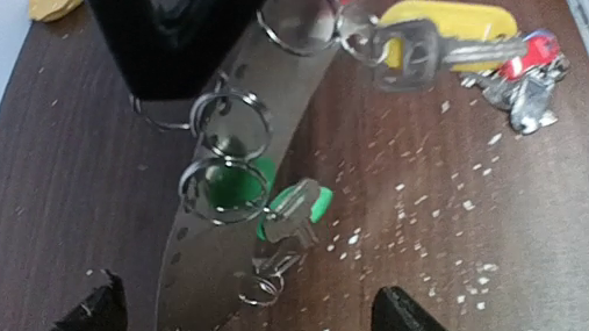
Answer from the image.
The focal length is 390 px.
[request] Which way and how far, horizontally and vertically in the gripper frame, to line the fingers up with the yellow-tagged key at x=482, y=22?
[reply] right by 6.3 centimetres; up by 7.0 centimetres
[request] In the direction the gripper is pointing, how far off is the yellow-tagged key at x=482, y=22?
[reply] 3.1 centimetres
